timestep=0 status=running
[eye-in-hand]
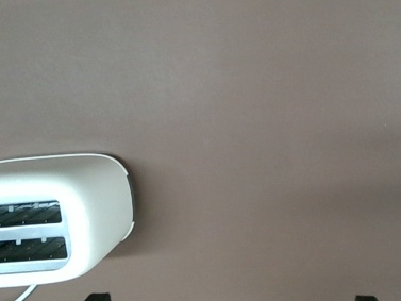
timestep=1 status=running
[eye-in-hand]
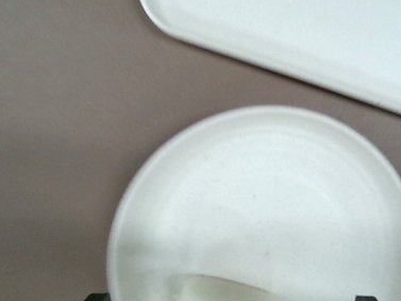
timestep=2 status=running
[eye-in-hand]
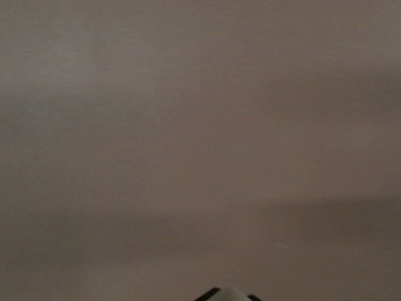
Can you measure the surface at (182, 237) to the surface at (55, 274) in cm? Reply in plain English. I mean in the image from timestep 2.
approx 9.9 cm
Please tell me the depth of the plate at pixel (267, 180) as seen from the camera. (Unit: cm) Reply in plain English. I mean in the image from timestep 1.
It's about 27.6 cm away.
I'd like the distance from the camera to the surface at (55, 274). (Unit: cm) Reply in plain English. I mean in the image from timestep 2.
The camera is 31.0 cm from the surface at (55, 274).
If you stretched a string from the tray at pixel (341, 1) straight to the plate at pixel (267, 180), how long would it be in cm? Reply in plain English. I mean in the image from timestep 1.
Just about 13.0 cm.
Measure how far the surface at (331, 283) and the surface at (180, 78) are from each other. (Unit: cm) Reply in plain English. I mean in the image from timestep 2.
My estimate is 17.4 cm.
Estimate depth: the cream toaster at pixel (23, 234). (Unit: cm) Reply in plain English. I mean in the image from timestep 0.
Looks like 50.8 cm.
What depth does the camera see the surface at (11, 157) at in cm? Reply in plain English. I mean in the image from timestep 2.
30.0 cm or so.
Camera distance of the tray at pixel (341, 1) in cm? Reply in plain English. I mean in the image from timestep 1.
Somewhere near 26.8 cm.
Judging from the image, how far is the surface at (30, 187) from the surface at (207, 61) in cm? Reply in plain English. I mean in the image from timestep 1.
They're about 14.3 cm apart.
